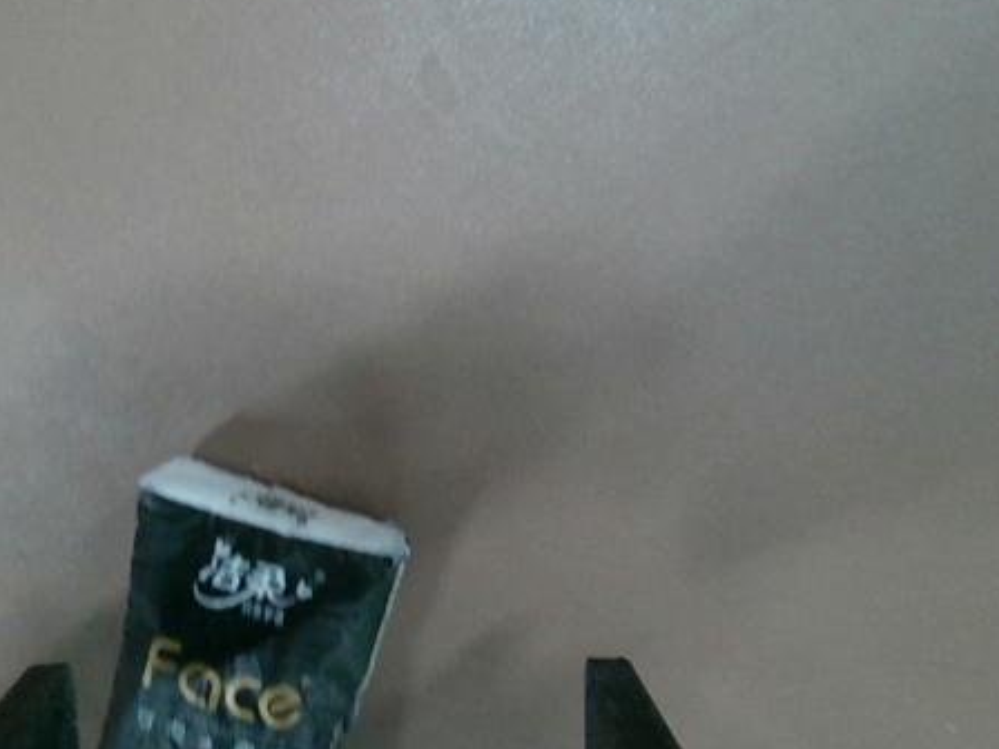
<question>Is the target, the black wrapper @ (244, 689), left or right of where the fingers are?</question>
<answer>left</answer>
